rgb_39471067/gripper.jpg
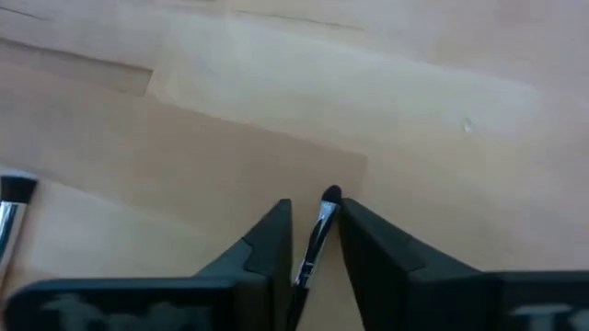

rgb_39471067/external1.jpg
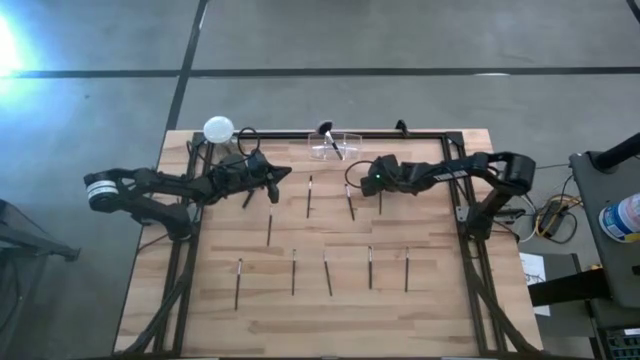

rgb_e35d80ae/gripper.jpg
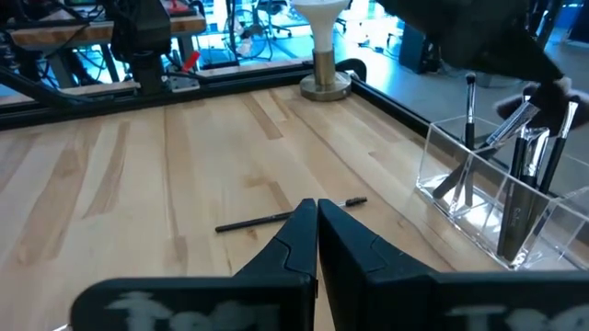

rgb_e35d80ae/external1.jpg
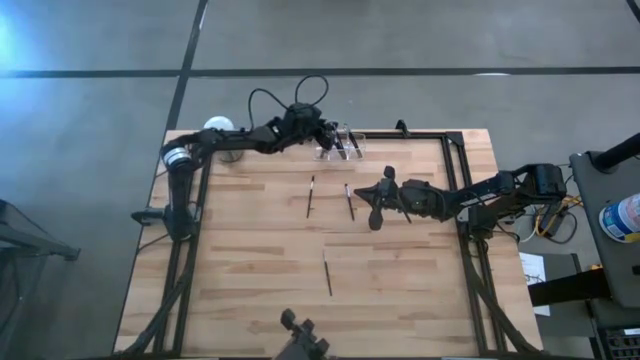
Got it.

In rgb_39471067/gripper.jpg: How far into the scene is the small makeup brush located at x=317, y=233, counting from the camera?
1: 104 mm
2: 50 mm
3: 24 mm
1
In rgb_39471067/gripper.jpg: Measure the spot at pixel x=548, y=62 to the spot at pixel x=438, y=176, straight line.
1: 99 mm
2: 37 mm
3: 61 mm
3
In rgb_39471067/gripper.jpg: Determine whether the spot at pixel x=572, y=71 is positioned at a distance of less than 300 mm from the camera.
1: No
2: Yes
2
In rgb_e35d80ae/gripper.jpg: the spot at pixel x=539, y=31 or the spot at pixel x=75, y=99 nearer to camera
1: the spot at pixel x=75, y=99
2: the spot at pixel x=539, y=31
1
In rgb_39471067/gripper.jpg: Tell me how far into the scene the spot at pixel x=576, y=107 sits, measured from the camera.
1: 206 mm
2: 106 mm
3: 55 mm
2
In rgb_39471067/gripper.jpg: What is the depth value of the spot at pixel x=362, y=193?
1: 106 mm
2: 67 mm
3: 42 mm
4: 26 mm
1
